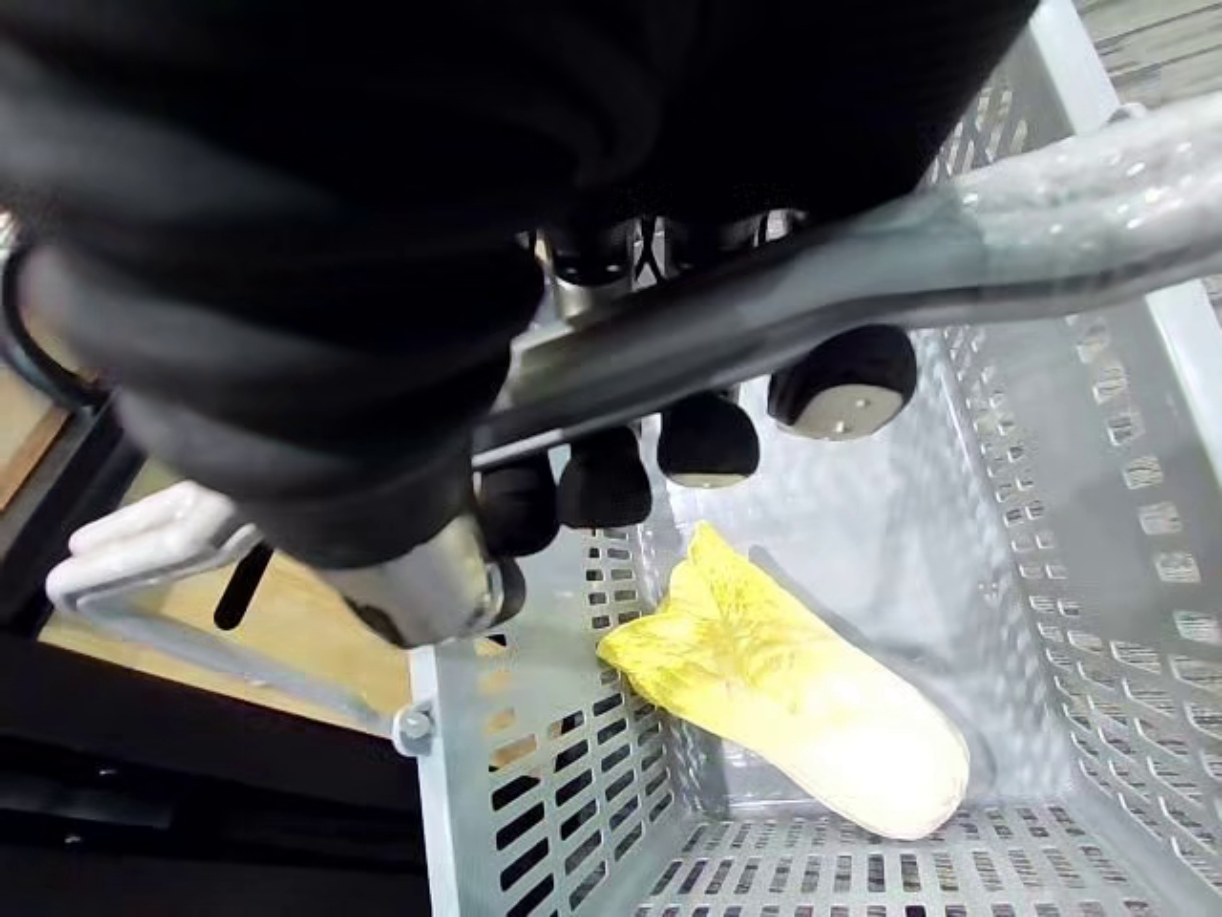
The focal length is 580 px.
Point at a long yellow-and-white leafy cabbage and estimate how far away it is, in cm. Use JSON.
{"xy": [800, 698], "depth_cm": 28.7}
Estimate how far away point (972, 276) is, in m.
0.07
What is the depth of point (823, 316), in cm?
7.7
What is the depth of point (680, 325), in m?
0.08
